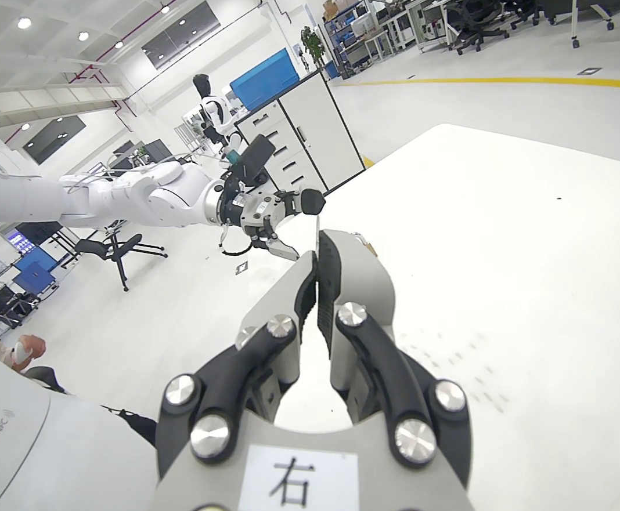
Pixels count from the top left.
camera-to-surface at <586, 433> distance:
0.19 m
the surface at <234, 220> distance from lens:
0.44 m
the surface at <72, 69> depth from viewpoint:
5.06 m
Euclidean distance the surface at <552, 142> to the surface at <74, 317>:
5.83 m
the surface at <34, 83> camera distance:
4.57 m
